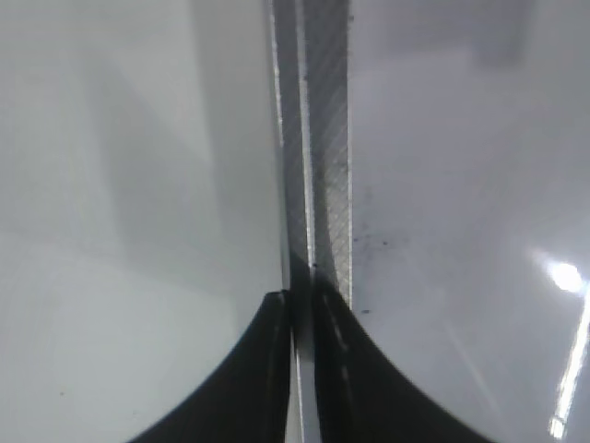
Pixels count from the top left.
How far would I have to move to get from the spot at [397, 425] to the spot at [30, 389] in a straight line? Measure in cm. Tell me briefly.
Going straight from the spot at [397, 425] to the spot at [30, 389] covers 17.8 centimetres.

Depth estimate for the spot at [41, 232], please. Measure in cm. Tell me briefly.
Along the camera's viewing axis, the spot at [41, 232] is 15.8 centimetres out.

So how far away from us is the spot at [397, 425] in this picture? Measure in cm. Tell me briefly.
The range from the camera to the spot at [397, 425] is 6.5 centimetres.

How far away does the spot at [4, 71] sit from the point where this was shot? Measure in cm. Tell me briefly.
Seen from the camera, the spot at [4, 71] lies at a depth of 13.8 centimetres.

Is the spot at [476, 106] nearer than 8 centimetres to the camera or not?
no

